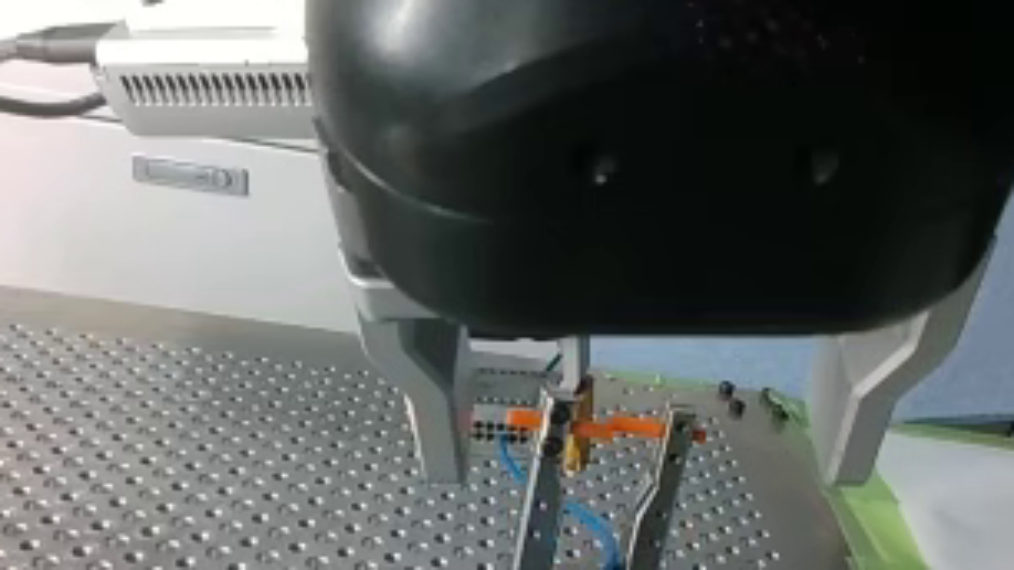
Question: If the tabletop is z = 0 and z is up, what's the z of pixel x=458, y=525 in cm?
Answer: approx. 0.0 cm

